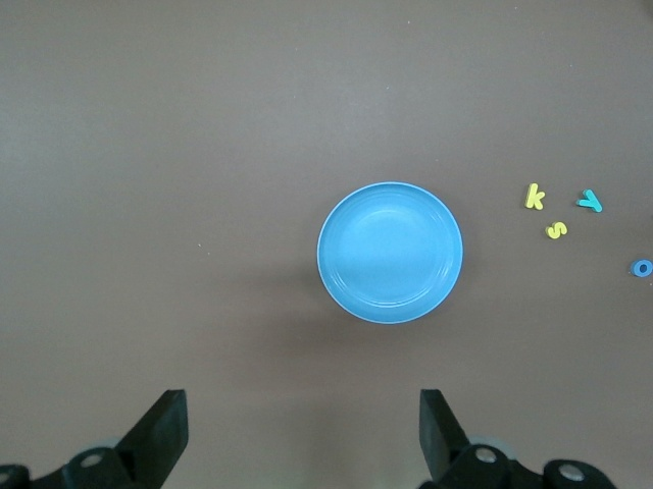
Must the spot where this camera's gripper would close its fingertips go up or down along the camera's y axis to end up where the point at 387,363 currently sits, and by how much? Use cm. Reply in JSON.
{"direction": "down", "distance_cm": 10.9}

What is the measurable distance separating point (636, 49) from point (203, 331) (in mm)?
701

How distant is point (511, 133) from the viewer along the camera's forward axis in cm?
52.6

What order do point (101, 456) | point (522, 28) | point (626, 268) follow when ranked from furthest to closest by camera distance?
point (626, 268), point (522, 28), point (101, 456)

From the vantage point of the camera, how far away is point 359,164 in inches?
21.38

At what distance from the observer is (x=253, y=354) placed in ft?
1.97

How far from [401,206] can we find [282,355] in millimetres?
283

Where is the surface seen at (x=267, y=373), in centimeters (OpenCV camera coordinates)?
(-9.5, 19.1, 60.5)

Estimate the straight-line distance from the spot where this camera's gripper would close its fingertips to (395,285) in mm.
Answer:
411

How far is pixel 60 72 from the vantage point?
541 mm

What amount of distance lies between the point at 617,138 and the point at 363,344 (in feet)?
1.46

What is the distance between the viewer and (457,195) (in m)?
0.54

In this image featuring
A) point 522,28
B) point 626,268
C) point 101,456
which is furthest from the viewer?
point 626,268

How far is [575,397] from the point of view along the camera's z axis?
23.11 inches

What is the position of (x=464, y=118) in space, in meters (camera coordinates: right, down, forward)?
(0.180, -0.174, 0.526)

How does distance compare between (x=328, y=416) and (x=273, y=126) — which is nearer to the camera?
(x=273, y=126)

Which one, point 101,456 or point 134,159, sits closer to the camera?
point 101,456

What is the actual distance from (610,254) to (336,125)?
1.384 feet

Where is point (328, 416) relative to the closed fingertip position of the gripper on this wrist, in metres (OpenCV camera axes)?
(0.008, 0.198, 0.448)

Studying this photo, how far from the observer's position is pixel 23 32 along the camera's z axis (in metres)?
0.53

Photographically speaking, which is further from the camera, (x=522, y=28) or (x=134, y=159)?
(x=134, y=159)

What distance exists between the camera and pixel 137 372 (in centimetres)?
61.4

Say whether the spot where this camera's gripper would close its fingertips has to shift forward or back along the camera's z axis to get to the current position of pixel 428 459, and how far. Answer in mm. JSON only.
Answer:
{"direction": "back", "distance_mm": 26}

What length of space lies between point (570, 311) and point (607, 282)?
63 mm

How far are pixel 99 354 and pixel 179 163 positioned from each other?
326 mm

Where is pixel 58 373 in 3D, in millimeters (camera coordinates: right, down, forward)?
(-430, 198, 621)

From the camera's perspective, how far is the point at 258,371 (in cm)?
60.5
